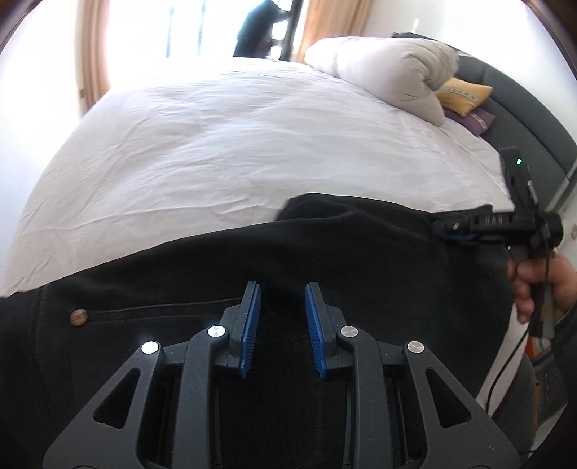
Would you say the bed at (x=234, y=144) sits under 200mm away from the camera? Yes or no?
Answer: no
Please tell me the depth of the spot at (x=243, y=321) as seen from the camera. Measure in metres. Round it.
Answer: 0.08m or so.
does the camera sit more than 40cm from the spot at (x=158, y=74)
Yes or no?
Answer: yes
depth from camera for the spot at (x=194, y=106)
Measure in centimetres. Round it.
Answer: 36cm from the camera.
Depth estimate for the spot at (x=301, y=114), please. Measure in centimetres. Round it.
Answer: I'd say 43cm.
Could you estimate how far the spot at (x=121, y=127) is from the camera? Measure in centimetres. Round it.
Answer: The spot at (x=121, y=127) sits about 28cm away.
